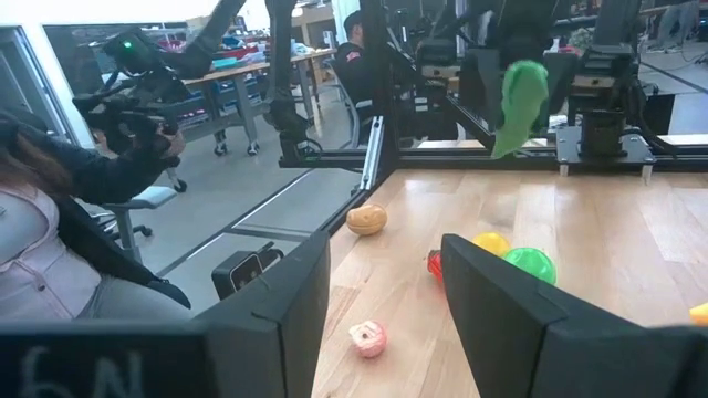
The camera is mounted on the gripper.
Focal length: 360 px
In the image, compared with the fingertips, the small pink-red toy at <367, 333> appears lower.
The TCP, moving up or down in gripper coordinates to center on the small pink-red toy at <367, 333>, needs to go 15.7 cm down.
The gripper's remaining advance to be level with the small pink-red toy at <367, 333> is 14.5 cm.
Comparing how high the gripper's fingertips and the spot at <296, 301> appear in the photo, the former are higher.
